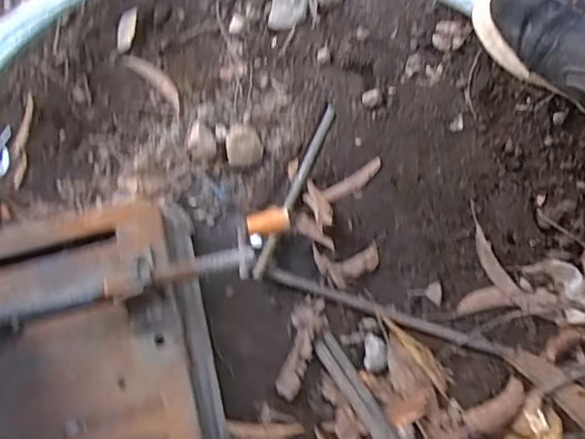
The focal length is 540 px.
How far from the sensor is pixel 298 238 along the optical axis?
58.9 cm

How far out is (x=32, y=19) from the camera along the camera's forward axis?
602mm

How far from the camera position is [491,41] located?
22.87 inches

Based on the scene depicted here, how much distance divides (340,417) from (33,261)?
0.33 meters

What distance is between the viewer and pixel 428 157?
0.61 metres

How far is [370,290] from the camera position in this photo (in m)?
0.58

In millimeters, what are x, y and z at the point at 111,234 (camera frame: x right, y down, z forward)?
(-174, 13, 538)

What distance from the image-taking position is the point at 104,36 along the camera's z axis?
646 mm

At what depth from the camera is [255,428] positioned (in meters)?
0.56

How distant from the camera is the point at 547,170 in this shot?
57.9cm

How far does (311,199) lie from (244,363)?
0.616 ft

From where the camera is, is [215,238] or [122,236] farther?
[215,238]

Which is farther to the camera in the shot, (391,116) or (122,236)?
(391,116)

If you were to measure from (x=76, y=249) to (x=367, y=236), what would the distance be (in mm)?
293

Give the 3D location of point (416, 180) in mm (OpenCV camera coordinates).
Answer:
(138, -43, 595)

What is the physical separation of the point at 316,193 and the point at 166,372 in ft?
0.78

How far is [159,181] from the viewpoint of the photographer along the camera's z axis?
0.62 metres

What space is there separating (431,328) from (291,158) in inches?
9.38

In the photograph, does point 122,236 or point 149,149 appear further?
point 149,149

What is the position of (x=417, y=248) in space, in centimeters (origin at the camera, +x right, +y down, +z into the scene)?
(13.6, 3.1, 58.5)

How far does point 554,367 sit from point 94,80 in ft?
1.94
